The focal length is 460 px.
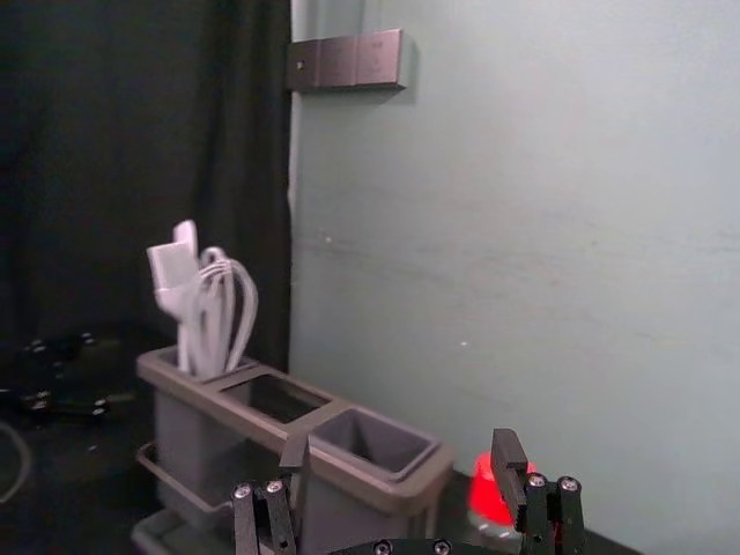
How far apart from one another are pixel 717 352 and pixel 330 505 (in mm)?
593

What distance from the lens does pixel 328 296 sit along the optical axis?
955 mm

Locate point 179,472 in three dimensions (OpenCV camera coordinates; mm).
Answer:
(-139, 143, 333)

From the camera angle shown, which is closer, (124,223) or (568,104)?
(568,104)

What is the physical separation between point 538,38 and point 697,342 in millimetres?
484

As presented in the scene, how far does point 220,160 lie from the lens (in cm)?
88.1

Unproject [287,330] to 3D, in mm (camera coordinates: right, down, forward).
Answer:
(-179, 113, 1001)

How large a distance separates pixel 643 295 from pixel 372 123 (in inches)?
20.95

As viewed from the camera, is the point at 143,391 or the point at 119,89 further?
the point at 119,89

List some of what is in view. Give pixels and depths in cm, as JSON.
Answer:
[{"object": "cap", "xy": [486, 496], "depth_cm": 22.2}]

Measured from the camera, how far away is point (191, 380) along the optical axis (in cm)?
30.3

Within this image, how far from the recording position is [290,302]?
3.266ft

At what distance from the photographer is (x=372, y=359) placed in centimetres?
91.4

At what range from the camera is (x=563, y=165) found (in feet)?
2.20

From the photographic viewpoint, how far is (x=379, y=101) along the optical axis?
82.6 centimetres

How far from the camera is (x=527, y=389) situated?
2.449 feet

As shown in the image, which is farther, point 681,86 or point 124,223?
point 124,223

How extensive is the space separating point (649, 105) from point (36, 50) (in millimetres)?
876
